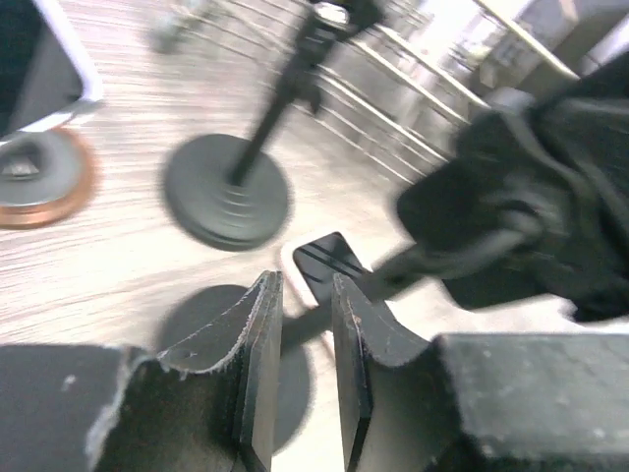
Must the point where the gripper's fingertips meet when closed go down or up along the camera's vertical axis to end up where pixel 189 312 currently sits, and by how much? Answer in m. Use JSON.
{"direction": "down", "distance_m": 0.031}

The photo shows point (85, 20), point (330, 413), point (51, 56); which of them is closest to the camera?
point (51, 56)

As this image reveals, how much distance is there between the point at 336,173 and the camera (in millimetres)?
417

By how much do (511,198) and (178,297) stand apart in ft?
0.730

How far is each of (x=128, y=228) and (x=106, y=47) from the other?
0.187 metres

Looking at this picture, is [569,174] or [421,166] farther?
[421,166]

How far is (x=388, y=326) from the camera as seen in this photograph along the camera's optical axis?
92 millimetres

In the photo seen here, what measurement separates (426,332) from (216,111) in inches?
11.62

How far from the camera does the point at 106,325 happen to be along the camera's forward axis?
0.790ft

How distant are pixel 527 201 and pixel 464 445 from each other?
11.6 centimetres

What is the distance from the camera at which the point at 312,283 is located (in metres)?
0.321

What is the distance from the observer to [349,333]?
0.089m

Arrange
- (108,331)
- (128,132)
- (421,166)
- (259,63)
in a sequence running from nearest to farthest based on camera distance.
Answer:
(108,331)
(128,132)
(259,63)
(421,166)

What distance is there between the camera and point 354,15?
0.743 feet

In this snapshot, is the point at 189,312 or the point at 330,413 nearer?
the point at 189,312

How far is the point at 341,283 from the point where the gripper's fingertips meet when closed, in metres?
0.019

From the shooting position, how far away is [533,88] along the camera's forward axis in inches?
13.74

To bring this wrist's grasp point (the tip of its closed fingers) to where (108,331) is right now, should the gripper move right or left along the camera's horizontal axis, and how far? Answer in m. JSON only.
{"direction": "left", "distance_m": 0.126}

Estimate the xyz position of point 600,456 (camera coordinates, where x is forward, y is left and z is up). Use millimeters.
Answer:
(29, -21, -16)

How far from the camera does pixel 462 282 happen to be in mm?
193

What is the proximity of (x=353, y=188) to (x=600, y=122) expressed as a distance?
0.310 m

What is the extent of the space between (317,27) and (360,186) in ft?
0.777

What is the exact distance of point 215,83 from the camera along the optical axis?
15.44 inches

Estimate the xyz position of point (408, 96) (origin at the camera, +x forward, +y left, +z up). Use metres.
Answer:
(0.419, -0.101, 0.154)

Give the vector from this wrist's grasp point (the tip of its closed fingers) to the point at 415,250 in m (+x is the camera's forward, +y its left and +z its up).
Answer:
(0.030, -0.050, 0.013)

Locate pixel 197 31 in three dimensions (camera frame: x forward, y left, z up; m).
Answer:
(0.404, 0.125, 0.218)

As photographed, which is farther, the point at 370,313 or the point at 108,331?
the point at 108,331
